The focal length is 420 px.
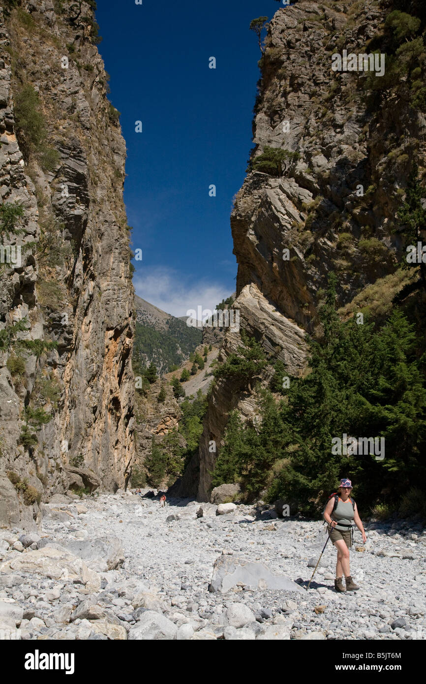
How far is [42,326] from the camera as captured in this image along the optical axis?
15266 millimetres

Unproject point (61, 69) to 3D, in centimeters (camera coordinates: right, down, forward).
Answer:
(-903, -1629, 2506)

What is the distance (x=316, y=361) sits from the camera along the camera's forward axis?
47.4ft

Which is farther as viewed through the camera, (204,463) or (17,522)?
(204,463)

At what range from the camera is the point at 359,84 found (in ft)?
95.0

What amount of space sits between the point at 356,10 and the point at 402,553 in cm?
4079

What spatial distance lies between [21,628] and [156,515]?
15767 mm

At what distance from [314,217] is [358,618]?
26.2 m

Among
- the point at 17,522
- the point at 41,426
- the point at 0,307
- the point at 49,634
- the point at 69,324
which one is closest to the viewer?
the point at 49,634

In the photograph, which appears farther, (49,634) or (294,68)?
(294,68)

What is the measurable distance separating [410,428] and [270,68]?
1496 inches

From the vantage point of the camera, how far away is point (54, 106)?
939 inches

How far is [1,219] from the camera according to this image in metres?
11.9

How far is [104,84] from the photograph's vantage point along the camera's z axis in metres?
39.6

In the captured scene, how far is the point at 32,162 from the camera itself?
735 inches

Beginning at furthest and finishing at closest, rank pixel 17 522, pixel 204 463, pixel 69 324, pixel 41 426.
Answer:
pixel 204 463 > pixel 69 324 > pixel 41 426 > pixel 17 522

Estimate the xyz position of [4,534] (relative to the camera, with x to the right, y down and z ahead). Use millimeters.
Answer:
(-3684, 3397, 7422)

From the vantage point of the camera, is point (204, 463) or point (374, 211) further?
point (204, 463)

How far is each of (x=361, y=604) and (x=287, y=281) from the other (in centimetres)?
2522

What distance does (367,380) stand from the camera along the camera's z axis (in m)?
13.1

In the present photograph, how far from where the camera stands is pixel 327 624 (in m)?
4.36

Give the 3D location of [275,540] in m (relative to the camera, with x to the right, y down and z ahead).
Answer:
(1.48, 4.67, 9.89)
